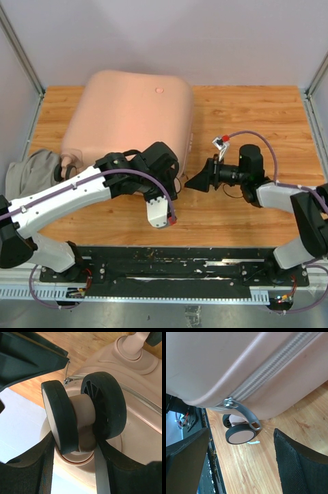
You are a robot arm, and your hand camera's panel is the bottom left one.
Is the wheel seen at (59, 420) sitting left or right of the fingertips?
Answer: Left
